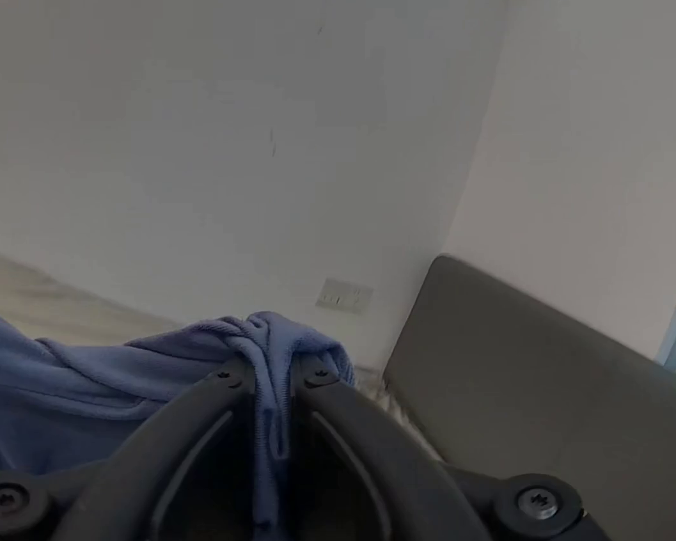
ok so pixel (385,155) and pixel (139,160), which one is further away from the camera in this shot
Pixel (385,155)
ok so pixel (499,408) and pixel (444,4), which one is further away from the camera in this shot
Pixel (444,4)
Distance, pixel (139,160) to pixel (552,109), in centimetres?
123.5cm
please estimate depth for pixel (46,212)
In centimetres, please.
85.6cm
